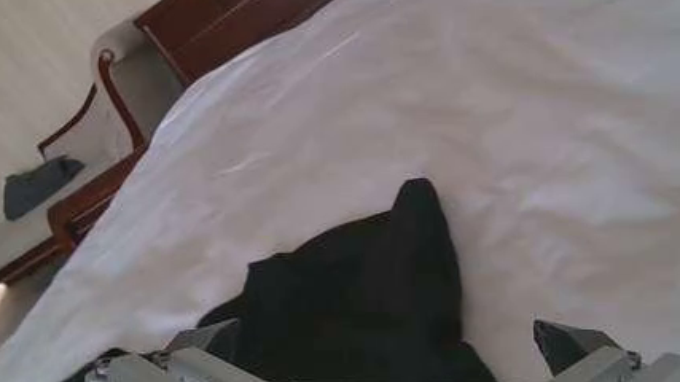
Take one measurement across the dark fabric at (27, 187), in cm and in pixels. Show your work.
Physical size ≈ 43.8 cm
Edges: (4, 203), (70, 159)
Apparent size = sqrt((70 - 4)^2 + (203 - 159)^2) = 79 px
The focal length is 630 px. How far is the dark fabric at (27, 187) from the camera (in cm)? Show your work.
Distance from the camera = focal length * physical size / apparent size = 630 * 43.8 / 79 = 349.3 cm
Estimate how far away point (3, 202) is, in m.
3.91
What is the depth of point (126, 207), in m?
0.98
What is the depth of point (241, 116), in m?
0.97
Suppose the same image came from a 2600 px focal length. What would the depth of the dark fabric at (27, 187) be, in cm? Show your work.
Distance from the camera = focal length * physical size / apparent size = 2600 * 43.8 / 79 = 1441.5 cm
